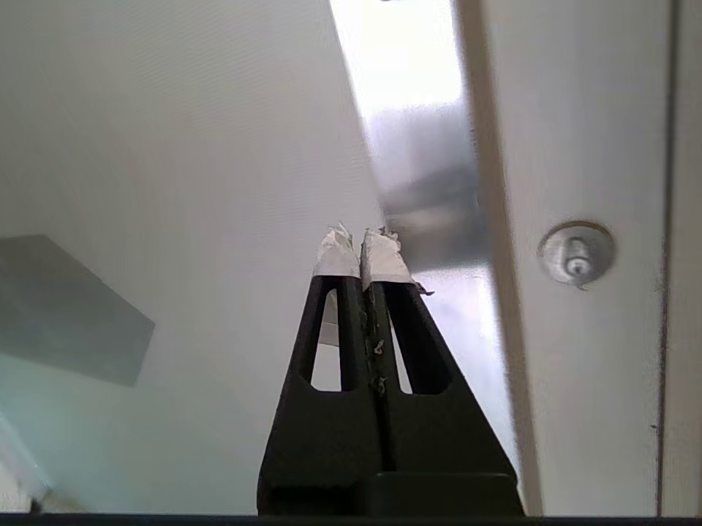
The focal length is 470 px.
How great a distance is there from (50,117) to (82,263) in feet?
0.388

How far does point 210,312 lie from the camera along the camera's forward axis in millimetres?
379

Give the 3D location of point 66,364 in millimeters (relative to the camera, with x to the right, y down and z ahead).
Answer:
(-275, 98, 436)

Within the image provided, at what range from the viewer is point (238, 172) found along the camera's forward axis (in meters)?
0.319

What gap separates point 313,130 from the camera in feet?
0.974

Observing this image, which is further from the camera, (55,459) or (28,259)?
(55,459)

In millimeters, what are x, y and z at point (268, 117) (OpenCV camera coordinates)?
(-53, -93, 299)

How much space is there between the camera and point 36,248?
1.228 ft

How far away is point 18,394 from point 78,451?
3.56 inches

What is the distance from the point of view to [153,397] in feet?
1.439

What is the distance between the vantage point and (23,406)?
0.480 metres

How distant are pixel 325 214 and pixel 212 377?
0.195 metres

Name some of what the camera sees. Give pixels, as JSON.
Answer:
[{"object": "swung-open door", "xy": [89, 183]}]

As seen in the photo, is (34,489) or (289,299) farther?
(34,489)

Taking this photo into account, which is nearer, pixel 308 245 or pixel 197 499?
pixel 308 245

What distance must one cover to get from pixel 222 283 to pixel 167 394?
14.7cm

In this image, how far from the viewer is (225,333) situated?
38.8cm

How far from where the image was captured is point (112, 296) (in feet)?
1.268
